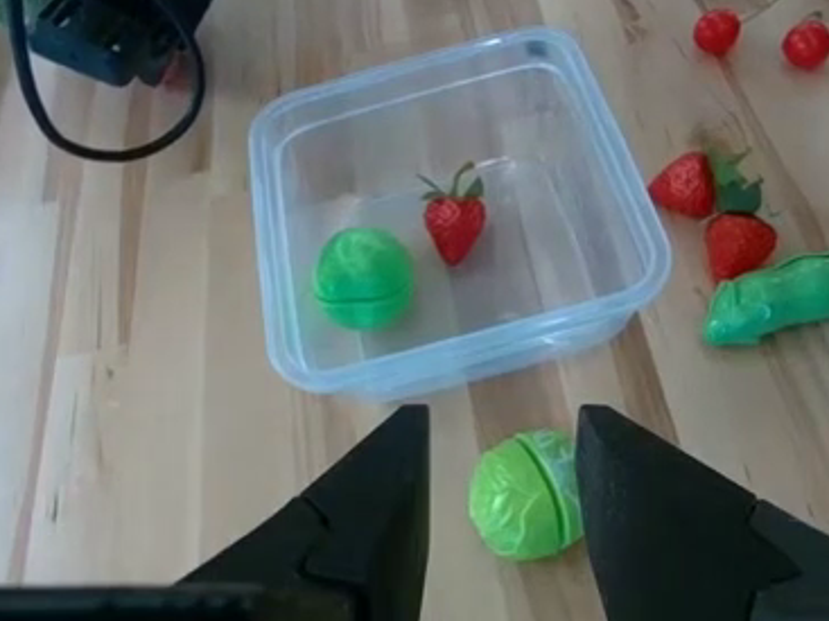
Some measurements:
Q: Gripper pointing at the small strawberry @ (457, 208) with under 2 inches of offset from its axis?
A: Yes
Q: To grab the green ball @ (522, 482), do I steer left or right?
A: right
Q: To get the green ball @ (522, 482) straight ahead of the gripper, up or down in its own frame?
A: down
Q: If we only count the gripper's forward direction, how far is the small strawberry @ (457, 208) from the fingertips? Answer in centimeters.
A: 26.3
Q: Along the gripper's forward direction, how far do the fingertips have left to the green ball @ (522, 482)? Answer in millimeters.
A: 156
